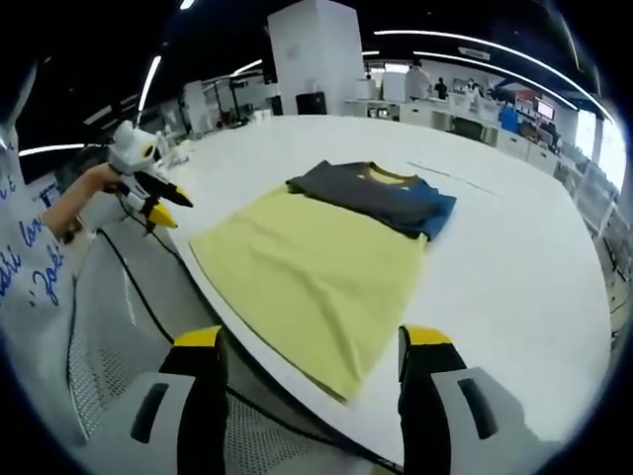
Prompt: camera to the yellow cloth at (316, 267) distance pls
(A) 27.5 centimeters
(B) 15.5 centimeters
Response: A

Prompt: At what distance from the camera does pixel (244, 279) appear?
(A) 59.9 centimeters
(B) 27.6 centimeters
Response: B

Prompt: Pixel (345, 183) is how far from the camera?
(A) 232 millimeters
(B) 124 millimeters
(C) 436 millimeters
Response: C

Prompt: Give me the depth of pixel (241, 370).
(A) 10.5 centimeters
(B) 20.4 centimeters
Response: B

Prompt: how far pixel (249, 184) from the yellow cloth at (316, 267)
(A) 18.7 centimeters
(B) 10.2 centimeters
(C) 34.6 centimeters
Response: C

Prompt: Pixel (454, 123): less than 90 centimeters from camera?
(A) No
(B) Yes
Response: A

